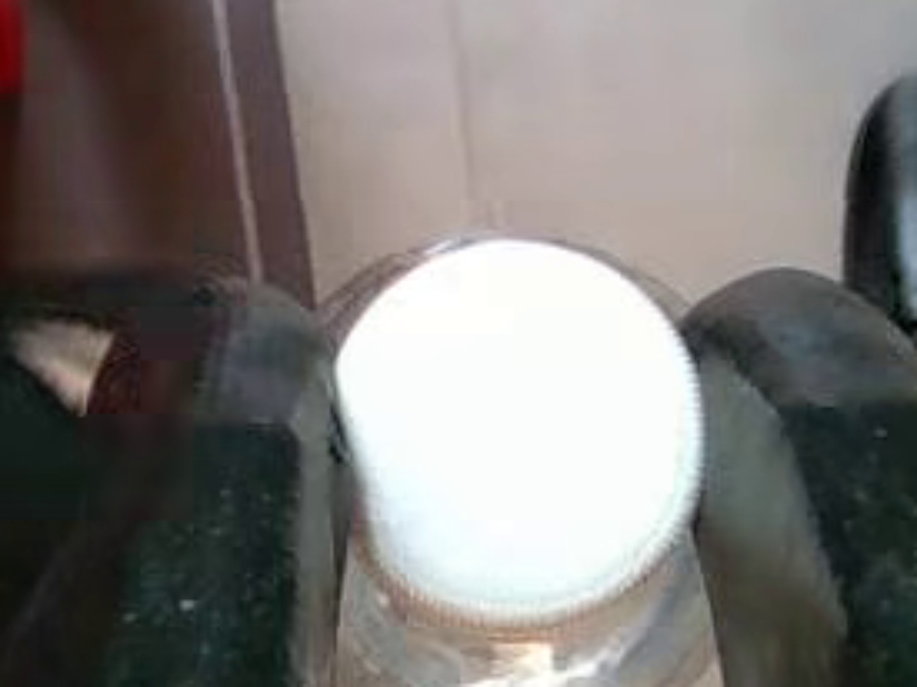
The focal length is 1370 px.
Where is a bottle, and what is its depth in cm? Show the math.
Pixel: (521, 471)
Endpoints: (356, 497), (699, 488)
Size in the image = √((699 - 356)² + (497 - 488)²) = 343 px
Physical size ≈ 2.3 cm
Depth = focal length × physical size / size in the image = 1370 × 2.3 / 343 = 9.2 cm
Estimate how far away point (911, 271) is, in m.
0.59
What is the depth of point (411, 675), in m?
0.10
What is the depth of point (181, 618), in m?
0.06
